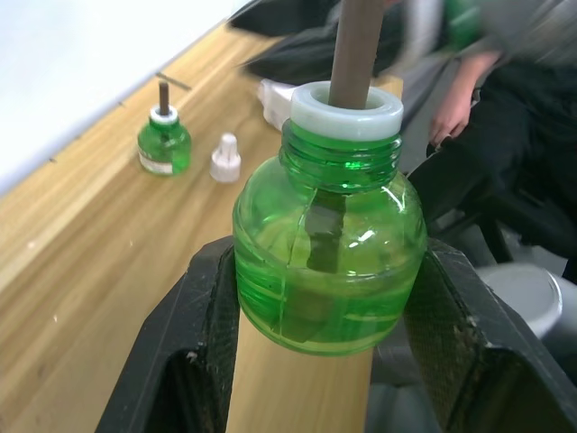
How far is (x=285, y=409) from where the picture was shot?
0.678ft

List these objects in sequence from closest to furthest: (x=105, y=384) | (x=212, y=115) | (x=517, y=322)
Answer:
1. (x=517, y=322)
2. (x=105, y=384)
3. (x=212, y=115)

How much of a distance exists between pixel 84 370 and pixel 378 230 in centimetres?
20.3

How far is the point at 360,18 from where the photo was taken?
0.060 m

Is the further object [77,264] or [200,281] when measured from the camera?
[77,264]

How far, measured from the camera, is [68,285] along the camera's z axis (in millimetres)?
230

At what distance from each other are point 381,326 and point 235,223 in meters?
0.039

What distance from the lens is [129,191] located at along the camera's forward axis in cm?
29.1

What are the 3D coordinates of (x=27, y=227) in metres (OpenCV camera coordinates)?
(-0.181, 0.010, 0.250)

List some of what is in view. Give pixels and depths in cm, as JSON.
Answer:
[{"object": "small white cap", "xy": [224, 154], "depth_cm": 30.7}]

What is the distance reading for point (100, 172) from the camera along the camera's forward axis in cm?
29.7

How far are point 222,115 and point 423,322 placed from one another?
1.142 ft

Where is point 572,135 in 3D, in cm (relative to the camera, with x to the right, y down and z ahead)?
(68.8, -18.5, 84.6)

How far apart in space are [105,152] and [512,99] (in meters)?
0.954

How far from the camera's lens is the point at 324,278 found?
0.068 metres

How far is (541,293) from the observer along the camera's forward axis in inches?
11.85

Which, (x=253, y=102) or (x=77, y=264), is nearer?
(x=77, y=264)

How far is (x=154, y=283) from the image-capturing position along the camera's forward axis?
242 millimetres
